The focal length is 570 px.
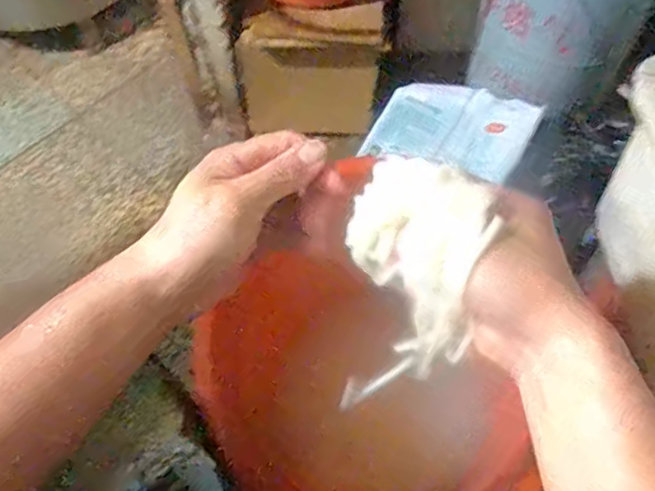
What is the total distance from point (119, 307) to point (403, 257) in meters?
0.167

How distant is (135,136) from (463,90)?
2.736 ft

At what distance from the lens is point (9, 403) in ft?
1.039

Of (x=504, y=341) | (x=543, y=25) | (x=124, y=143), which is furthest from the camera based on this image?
(x=124, y=143)

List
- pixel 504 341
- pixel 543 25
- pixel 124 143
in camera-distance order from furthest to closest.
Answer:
pixel 124 143, pixel 543 25, pixel 504 341

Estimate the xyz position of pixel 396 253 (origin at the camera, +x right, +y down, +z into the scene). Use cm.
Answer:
(4.2, 0.5, 34.6)

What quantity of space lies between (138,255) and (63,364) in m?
0.072

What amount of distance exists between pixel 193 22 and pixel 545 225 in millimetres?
983

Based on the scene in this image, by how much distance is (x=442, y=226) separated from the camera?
0.314m

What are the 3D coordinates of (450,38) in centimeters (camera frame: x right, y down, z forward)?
(25.4, -42.8, 118.2)

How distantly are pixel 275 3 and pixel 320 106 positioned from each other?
0.792 feet

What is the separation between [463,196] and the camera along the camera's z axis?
1.042 ft

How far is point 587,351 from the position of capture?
11.14 inches

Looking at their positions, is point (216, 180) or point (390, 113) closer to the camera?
point (216, 180)

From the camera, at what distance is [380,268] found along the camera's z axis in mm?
358

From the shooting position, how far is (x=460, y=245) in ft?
1.016

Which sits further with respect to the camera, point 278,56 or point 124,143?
point 124,143

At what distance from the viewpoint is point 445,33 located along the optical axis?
1.177 m

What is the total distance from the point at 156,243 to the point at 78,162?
1.190 m

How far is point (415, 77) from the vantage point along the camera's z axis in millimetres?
1218

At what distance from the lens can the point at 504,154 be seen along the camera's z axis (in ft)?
3.787

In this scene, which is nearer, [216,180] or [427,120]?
[216,180]

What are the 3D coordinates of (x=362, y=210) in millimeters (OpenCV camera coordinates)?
(22, -22, 354)
